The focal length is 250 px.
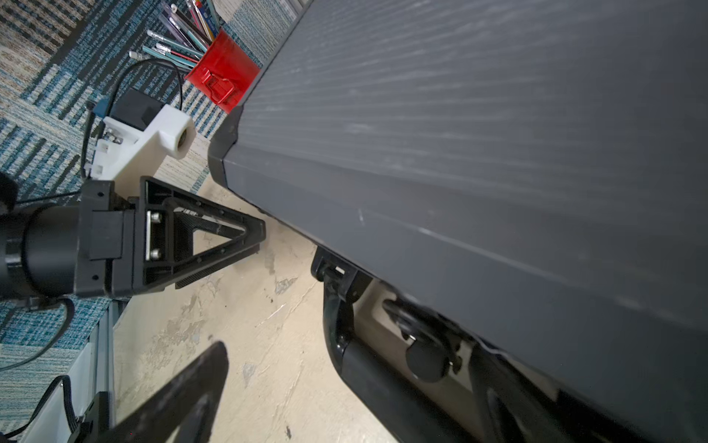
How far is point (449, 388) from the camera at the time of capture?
12.7 cm

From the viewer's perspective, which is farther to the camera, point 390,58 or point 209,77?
point 209,77

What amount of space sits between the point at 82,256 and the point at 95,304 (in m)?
0.523

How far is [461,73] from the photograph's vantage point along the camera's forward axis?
0.242 ft

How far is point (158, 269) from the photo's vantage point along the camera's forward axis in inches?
6.07

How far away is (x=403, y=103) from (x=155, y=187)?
0.170 metres

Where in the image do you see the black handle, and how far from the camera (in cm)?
(368, 372), 13.4 cm

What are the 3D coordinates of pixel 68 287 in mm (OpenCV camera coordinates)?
(-174, 39, 154)

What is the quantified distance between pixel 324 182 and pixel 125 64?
0.575 meters

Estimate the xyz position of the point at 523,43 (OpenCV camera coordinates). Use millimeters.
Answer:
(46, -44, 66)

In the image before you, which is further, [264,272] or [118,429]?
[264,272]

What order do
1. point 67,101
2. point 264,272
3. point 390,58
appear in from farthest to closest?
1. point 67,101
2. point 264,272
3. point 390,58

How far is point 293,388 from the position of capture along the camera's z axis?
0.585ft

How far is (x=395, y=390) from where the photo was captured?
12.3 cm

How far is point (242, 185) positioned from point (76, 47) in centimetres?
51.2

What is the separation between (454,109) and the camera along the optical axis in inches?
2.77

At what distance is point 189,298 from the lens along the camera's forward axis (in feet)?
1.060

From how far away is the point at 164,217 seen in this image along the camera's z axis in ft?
0.532
